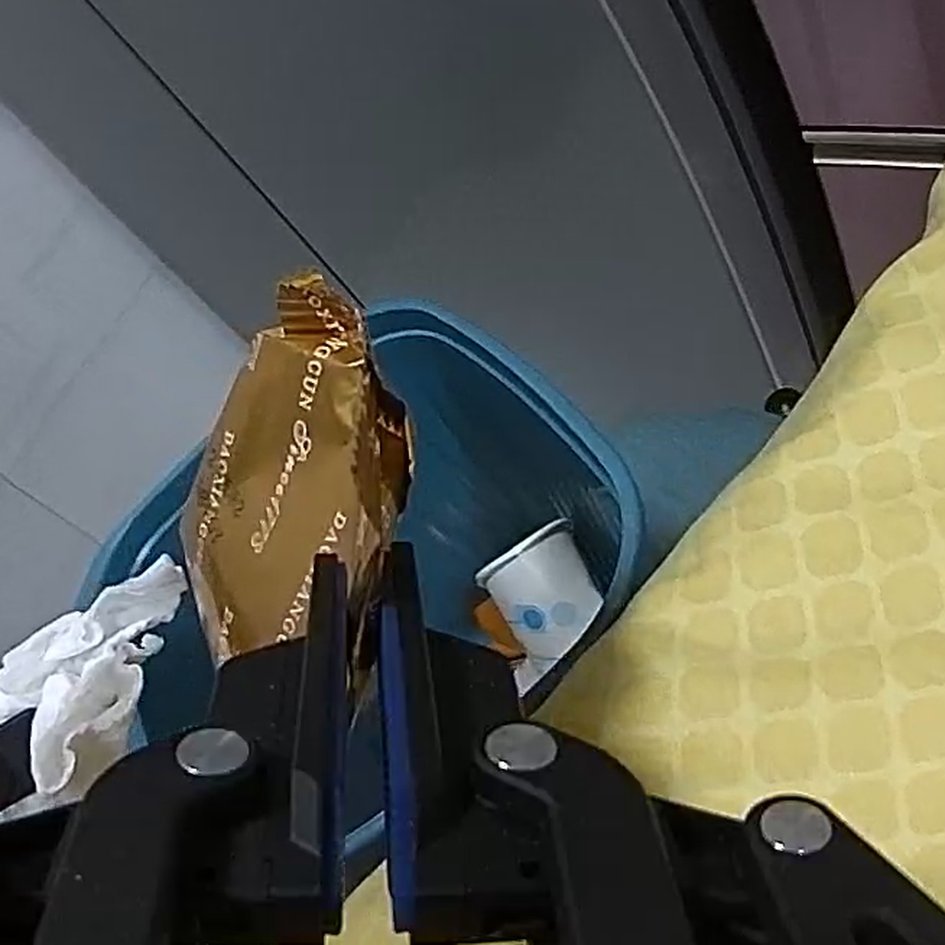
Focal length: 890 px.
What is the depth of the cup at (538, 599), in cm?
37.6
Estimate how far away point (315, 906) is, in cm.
6.8
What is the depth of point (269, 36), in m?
0.710
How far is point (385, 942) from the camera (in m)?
0.138
